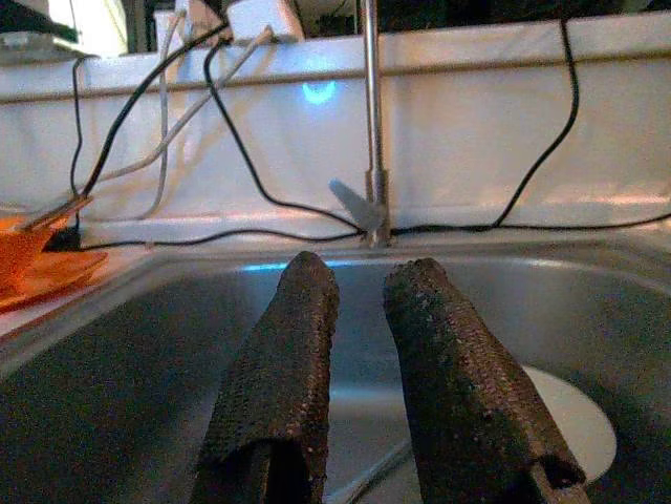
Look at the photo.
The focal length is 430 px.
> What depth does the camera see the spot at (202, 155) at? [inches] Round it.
~21 inches
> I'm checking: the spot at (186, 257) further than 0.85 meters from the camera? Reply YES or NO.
NO
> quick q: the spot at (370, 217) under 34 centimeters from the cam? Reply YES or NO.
NO
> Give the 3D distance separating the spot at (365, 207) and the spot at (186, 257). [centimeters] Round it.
~22 centimeters
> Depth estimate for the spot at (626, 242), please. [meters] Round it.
~0.43 meters
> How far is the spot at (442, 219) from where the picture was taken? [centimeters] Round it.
~53 centimeters
